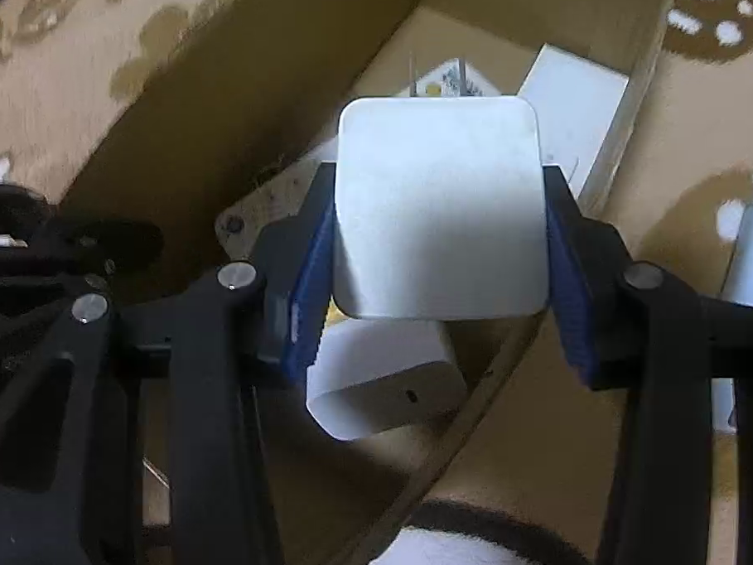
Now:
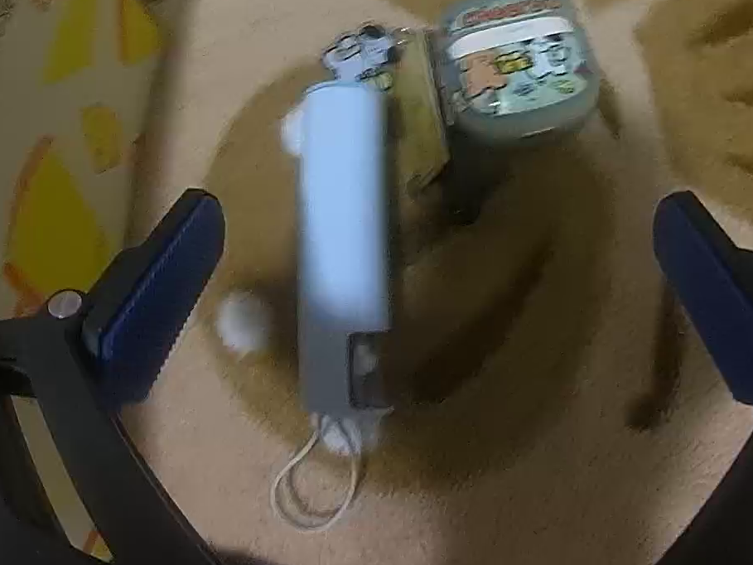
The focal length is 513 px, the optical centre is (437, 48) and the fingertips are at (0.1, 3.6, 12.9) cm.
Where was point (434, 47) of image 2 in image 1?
out of view
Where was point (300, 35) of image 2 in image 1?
[742, 147]
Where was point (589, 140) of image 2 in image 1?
out of view
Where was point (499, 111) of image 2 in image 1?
out of view
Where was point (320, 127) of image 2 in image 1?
out of view
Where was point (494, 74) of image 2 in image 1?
out of view
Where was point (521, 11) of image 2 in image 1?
out of view
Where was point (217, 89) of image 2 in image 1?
[672, 160]
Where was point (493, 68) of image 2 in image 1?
out of view
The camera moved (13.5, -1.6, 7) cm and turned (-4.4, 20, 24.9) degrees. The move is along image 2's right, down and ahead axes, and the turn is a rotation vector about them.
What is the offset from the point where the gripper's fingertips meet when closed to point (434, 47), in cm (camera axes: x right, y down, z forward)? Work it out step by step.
Match in image 1: out of view, so can't triangulate
Estimated depth ~ 18.3 cm
Right of the camera = (x - centre x) * depth / focal length = (434 - 437) * 18.3 / 513 = -0.1 cm
Down from the camera = (y - centre y) * depth / focal length = (47 - 48) * 18.3 / 513 = 0.0 cm
Offset = (right, down, depth) - fingertips = (-0.1, 0.0, 18.3) - (0.1, 3.6, 12.9) = (-0.2, -3.6, 5.4) cm
Between the fingers? no
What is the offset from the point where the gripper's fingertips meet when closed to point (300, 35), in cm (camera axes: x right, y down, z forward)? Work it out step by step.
Match in image 1: (742, 147)
Lens distortion: too large to triangulate
Estimated depth ~ 20.9 cm
Right of the camera = (x - centre x) * depth / focal length = (300 - 437) * 20.9 / 513 = -5.6 cm
Down from the camera = (y - centre y) * depth / focal length = (35 - 48) * 20.9 / 513 = -0.5 cm
Offset = (right, down, depth) - fingertips = (-5.6, -0.5, 20.9) - (0.1, 3.6, 12.9) = (-5.7, -4.1, 8.0) cm
Between the fingers? no
